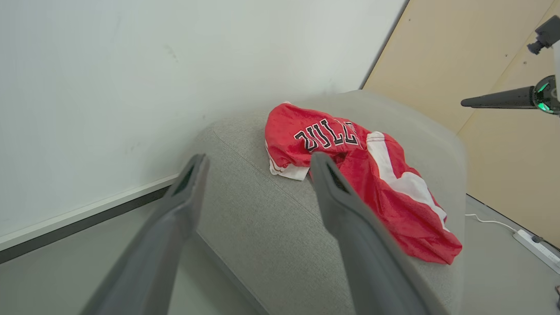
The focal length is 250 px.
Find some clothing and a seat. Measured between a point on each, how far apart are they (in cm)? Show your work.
Clothing: pixel (362, 171), depth ≈ 40.8 cm
Seat: pixel (254, 202), depth ≈ 45.1 cm
Difference in the image plane ≈ 18.7 cm
Depth difference = 45.1 - 40.8 = 4.3 cm
Distance = √(difference in the image plane² + depth difference²) = √(18.7² + 4.3²) = 19.2 cm
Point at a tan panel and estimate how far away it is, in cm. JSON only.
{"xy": [490, 22], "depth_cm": 117.9}
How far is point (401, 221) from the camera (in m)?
0.357
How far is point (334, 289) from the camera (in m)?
0.373
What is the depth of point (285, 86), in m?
0.959
